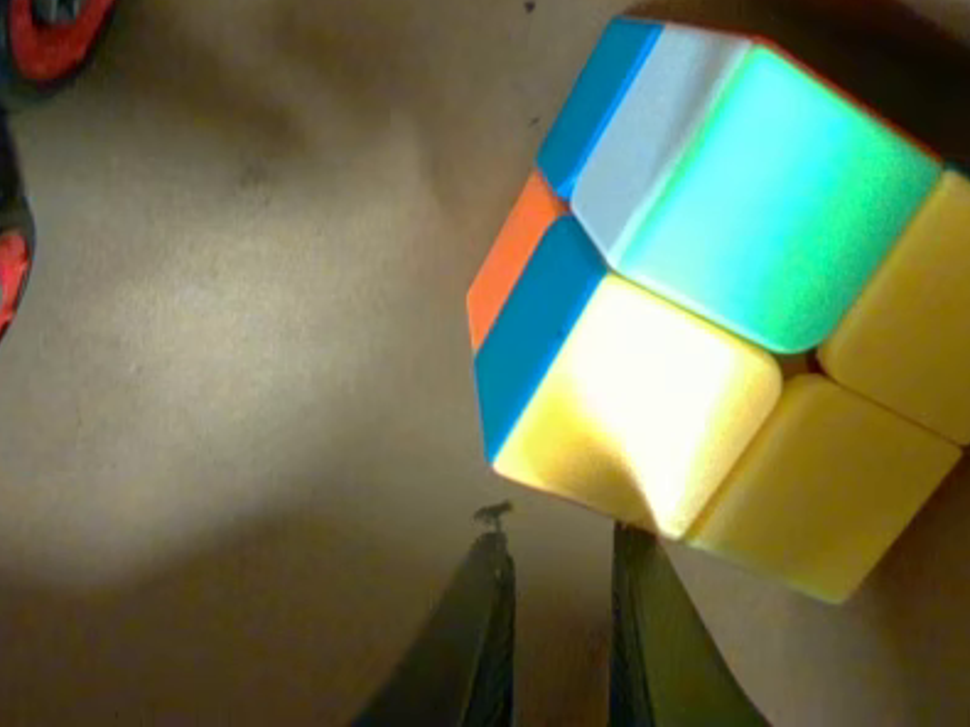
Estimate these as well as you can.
Query: gripper needs to avoid the multicoloured cube at (740, 227) — move left or right?
Result: left
Query: So if the arm pushes the gripper 2 cm forward, do the fingertips end up past the multicoloured cube at (740, 227) or not? (Y/N)
Result: Y.
